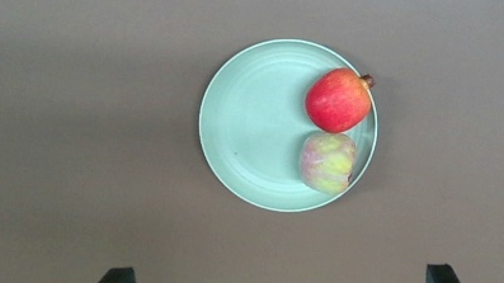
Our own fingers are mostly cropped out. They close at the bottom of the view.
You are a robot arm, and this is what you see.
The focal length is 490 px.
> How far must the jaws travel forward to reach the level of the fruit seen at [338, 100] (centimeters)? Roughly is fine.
39 centimeters
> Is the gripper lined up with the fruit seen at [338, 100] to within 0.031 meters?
no
